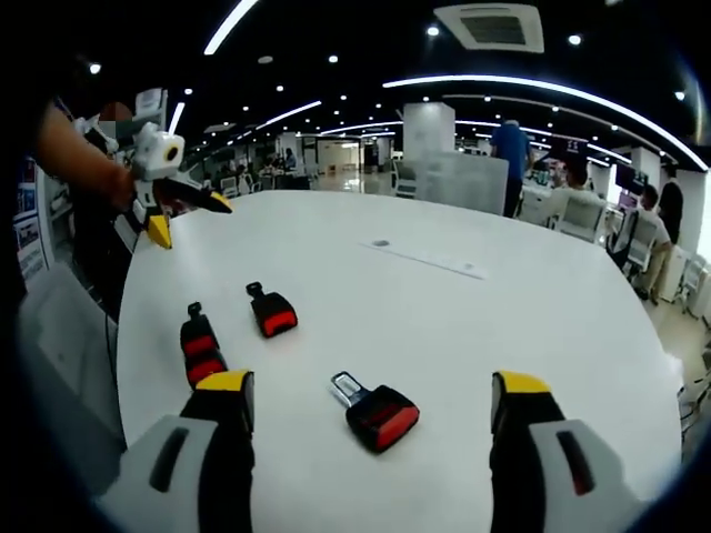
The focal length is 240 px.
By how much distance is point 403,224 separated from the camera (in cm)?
70.1

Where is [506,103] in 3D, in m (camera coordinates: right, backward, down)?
(3.192, -3.516, -3.782)

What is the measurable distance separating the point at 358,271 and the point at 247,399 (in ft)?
1.178

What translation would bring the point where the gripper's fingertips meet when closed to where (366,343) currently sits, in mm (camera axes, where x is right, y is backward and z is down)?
(-2, -144, 24)

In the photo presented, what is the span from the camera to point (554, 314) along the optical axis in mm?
287

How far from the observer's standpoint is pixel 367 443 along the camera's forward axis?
151 mm

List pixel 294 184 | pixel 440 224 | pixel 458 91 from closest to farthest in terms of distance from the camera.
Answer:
pixel 440 224, pixel 458 91, pixel 294 184

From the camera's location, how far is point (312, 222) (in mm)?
746

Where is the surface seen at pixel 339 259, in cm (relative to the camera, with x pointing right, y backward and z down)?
(-5.1, -48.4, -2.6)

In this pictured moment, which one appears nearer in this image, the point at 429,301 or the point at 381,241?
the point at 429,301

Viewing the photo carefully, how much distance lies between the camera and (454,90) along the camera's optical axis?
11.599 ft

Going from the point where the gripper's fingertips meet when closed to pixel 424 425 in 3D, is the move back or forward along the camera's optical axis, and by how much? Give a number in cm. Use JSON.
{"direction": "forward", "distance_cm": 4.5}

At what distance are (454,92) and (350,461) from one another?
5680mm

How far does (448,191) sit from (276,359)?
1.039 meters

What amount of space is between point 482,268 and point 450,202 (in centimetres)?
68.3

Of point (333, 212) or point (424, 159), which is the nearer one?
point (333, 212)

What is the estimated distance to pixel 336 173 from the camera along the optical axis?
5.938 meters

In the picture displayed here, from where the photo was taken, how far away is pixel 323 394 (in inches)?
8.05

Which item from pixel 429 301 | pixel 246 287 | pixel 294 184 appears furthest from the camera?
pixel 294 184

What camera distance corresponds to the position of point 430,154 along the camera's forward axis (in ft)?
3.441

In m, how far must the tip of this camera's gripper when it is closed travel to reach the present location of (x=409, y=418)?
0.067

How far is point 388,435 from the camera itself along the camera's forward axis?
0.144m

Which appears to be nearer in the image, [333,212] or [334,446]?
[334,446]

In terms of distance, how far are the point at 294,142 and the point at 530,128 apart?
21.805ft

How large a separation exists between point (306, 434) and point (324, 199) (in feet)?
3.602

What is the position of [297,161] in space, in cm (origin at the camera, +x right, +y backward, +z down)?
(-186.2, -582.2, -306.2)

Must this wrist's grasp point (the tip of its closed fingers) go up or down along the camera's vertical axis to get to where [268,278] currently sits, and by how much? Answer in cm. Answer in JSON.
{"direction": "up", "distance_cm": 4.9}
